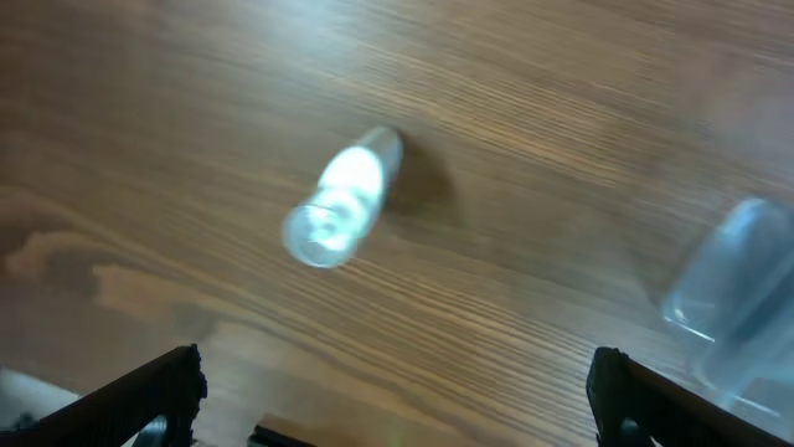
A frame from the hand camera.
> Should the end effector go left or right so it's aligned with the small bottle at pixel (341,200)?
left
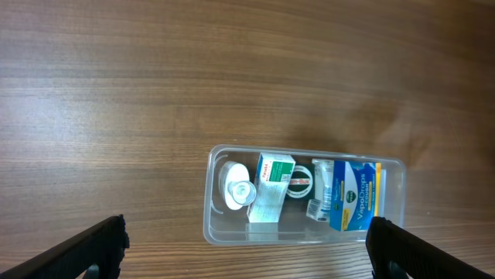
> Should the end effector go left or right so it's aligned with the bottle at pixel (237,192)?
left
